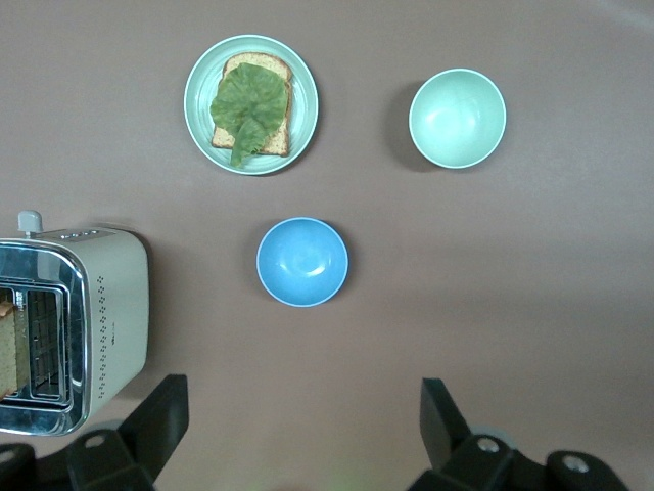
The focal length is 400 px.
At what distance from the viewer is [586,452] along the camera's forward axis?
0.68 meters

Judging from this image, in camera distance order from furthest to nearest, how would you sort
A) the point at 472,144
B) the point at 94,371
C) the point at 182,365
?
the point at 182,365, the point at 472,144, the point at 94,371

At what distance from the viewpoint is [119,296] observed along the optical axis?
54.4 cm

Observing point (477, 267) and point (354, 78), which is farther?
point (477, 267)

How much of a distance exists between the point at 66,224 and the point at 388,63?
57.0cm

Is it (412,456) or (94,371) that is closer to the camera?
(94,371)

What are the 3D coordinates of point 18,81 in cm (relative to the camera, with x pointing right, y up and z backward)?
(-48.0, 25.9, -60.6)

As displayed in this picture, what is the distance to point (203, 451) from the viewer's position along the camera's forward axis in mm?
694

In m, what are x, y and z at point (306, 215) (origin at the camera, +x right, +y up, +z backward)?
(-0.038, 0.055, -0.631)

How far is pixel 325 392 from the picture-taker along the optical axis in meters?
0.67

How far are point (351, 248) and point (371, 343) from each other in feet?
0.53

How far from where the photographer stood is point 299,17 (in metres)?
0.58

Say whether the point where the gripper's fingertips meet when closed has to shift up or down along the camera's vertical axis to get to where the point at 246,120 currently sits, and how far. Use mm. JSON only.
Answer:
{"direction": "up", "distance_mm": 250}

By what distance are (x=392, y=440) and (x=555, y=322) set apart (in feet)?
1.10

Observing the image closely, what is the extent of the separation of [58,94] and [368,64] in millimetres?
480

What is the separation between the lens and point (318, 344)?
2.167 ft

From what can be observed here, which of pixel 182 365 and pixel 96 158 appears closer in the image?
pixel 96 158

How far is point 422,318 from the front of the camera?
64.9cm

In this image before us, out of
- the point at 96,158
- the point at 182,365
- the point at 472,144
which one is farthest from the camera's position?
the point at 182,365

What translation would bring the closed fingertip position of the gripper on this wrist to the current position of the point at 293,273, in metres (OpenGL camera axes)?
(-0.048, 0.024, -0.474)

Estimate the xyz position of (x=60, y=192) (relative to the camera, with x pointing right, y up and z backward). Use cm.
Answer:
(-43.3, 9.2, -63.1)

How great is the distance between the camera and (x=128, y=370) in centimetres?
59.2

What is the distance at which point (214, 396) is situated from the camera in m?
0.68

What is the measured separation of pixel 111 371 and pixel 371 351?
38.9 centimetres

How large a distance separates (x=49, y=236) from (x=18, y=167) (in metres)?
0.21

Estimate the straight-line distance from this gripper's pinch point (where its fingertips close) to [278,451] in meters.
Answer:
0.61

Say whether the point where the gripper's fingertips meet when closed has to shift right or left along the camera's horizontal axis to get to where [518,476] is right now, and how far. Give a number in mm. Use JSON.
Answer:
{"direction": "right", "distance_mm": 57}
